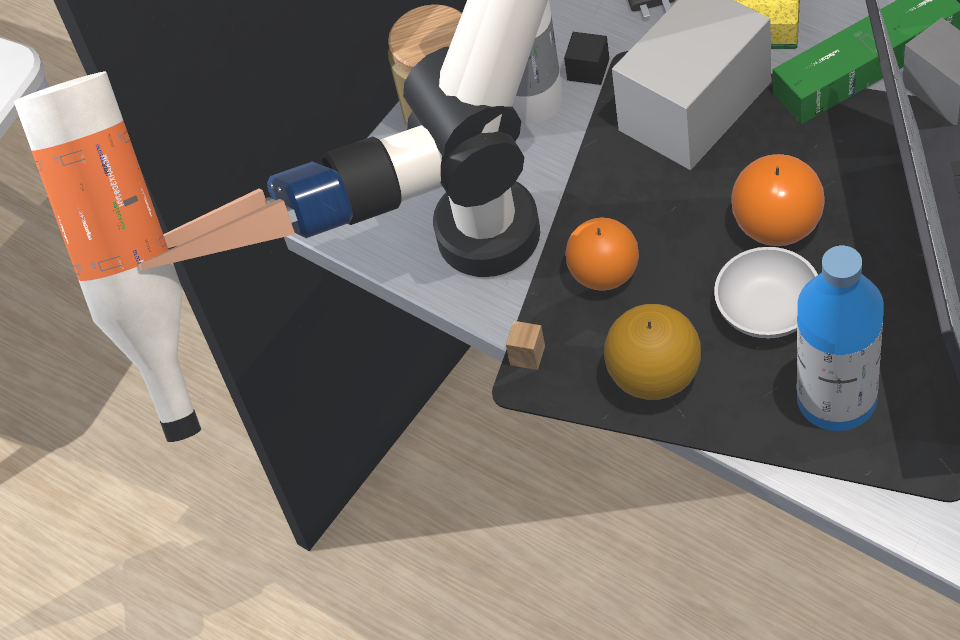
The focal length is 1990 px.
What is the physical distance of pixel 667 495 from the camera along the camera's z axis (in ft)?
8.402

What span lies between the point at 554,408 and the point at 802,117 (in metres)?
0.371

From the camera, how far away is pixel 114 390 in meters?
2.762

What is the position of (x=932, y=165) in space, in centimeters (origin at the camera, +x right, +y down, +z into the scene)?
(40.4, -13.8, 177.9)

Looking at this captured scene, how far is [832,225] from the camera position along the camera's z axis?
1772 mm

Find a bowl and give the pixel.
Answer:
[762, 291]

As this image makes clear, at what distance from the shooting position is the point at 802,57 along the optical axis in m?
1.833

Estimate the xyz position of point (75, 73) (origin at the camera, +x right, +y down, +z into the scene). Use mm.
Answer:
(-629, -383, 3100)

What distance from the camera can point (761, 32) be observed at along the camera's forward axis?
179.6cm

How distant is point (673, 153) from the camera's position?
1823 millimetres

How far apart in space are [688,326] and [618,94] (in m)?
0.265

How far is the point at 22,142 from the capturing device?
303.5cm

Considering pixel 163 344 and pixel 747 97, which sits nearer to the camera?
pixel 163 344

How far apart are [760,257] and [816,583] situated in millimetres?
839

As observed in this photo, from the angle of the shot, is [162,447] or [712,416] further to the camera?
[162,447]

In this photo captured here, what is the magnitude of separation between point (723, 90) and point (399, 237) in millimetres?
323

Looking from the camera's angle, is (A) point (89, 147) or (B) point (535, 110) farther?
(B) point (535, 110)

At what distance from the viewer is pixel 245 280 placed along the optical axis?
7.089 feet

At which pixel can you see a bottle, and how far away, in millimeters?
(111, 233), 1568 millimeters
